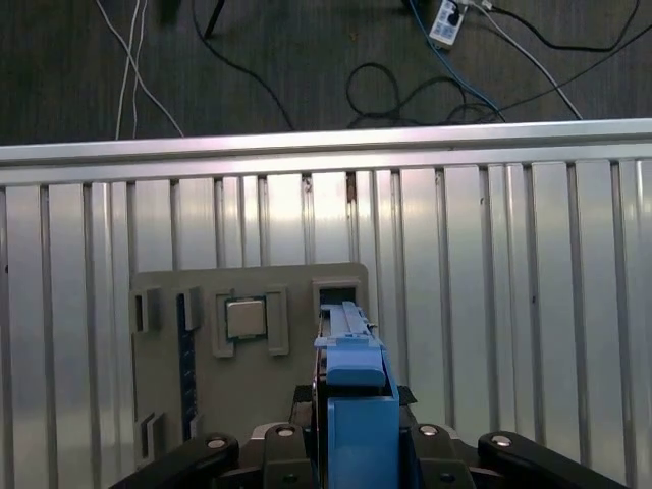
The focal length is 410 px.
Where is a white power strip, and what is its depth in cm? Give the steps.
Pixel: (444, 31)
Opposite edges: (436, 18), (460, 28)
Size in the image = √((460 - 436)² + (28 - 18)²) = 26 px
Real size ≈ 7.5 cm
Depth = focal length · real size / size in the image = 410 · 7.5 / 26 = 118.3 cm
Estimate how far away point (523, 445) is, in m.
0.11
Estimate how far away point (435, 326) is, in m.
0.36
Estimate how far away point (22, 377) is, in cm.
36.3
